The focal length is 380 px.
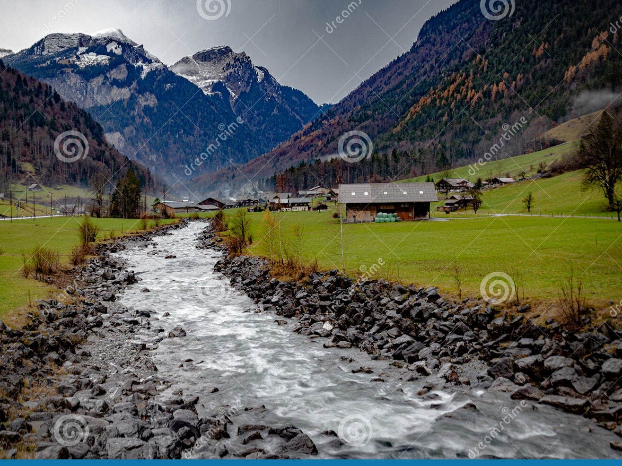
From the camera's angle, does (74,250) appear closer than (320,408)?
No

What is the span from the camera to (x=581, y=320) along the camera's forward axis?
1375cm

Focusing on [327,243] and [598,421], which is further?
[327,243]

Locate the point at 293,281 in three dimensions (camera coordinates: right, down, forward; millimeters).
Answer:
(-1239, 3413, 26552)

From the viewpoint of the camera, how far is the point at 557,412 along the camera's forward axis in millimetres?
11152

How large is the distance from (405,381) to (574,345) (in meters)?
5.45

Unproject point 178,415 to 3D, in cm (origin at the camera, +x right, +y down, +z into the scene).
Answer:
(-363, 498, 1011)

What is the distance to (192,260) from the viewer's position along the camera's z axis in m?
44.2

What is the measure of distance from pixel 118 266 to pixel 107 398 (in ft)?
94.8

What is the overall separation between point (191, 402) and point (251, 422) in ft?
6.67

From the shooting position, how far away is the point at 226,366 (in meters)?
14.9

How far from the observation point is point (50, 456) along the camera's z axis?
768 cm

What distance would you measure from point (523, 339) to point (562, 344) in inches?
48.2

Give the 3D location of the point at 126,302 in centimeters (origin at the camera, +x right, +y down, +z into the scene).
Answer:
(-1220, 458, 2414)

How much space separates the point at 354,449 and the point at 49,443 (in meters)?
7.25

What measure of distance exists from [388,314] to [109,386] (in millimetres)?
12103

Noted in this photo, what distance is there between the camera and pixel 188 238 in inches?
2806

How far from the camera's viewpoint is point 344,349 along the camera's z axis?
1664 centimetres

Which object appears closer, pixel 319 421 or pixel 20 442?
pixel 20 442

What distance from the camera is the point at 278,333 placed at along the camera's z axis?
62.3 ft

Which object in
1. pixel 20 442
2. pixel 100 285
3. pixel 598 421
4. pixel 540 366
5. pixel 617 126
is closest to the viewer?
pixel 20 442

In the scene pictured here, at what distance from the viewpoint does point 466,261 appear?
83.7 feet

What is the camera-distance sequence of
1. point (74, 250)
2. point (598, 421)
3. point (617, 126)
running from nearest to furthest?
point (598, 421)
point (74, 250)
point (617, 126)
